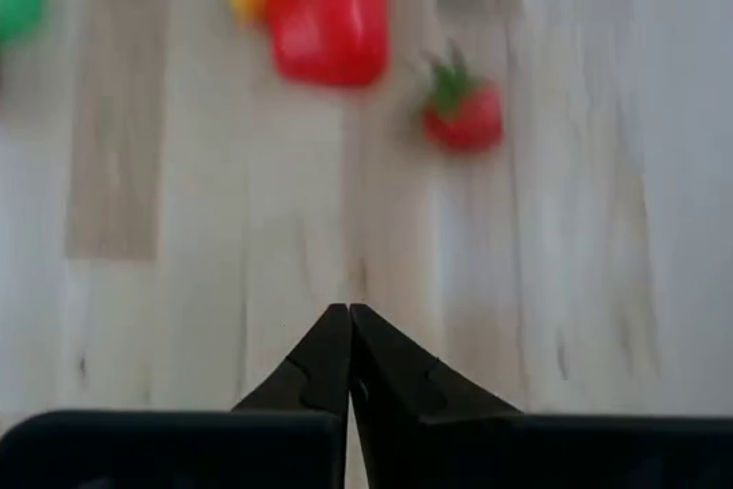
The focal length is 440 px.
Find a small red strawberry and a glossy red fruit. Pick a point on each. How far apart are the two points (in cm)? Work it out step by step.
Small red strawberry: at (462, 114), depth ≈ 18.5 cm
Glossy red fruit: at (329, 33), depth ≈ 18.9 cm
Offset in the image plane ≈ 6.6 cm
Depth offset = 18.9 − 18.5 = 0.4 cm
Distance = √(offset in the image plane² + depth offset²) = √(6.6² + 0.4²) = 6.6 cm
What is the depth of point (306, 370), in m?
0.070
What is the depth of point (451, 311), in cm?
19.3
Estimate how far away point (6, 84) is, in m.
0.225
